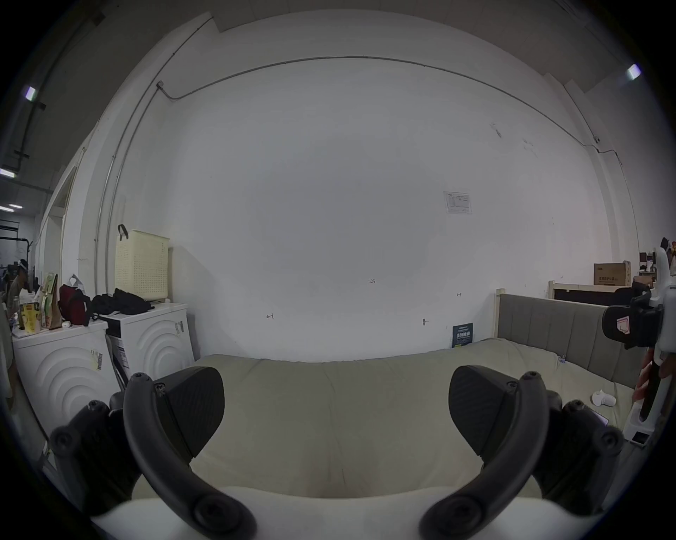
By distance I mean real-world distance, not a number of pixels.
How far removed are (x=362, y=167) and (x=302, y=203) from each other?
1.504ft

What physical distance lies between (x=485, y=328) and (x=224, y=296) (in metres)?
1.851

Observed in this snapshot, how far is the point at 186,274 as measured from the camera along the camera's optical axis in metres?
1.208

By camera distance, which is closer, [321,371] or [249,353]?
[321,371]

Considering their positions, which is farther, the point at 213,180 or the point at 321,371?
the point at 213,180

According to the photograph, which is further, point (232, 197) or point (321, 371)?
point (232, 197)

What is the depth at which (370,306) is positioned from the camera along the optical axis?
1183 millimetres

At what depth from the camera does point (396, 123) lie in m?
1.198

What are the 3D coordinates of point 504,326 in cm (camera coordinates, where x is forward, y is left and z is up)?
(100.2, -111.1, -37.4)

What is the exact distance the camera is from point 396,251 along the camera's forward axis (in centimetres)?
118.9

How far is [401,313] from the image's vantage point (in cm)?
118.0

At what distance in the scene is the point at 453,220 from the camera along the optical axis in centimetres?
118.6

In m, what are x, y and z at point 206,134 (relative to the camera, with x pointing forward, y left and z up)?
(1.237, 1.157, 1.207)

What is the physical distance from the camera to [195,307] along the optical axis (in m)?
1.202

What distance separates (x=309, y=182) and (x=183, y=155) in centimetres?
127.5

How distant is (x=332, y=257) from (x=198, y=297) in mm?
1000

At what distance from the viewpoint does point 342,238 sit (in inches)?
47.05

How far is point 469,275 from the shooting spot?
1.179 m

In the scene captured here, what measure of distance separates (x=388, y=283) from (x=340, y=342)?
0.467 meters

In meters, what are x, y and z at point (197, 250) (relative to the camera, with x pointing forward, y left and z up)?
(1.210, 1.012, 0.150)

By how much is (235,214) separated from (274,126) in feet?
2.477
